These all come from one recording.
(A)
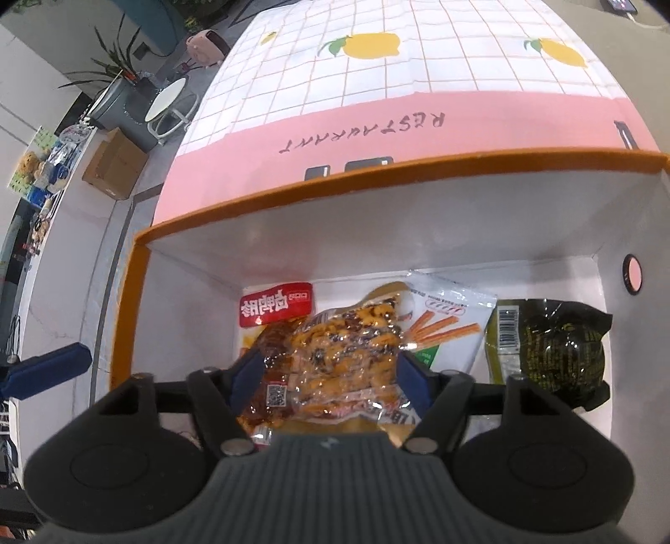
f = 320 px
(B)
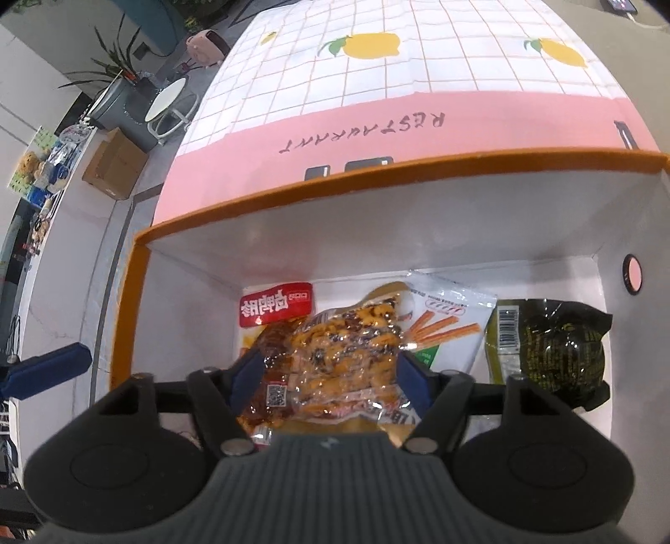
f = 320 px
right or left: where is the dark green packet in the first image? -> right
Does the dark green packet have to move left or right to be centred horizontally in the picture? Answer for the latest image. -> left
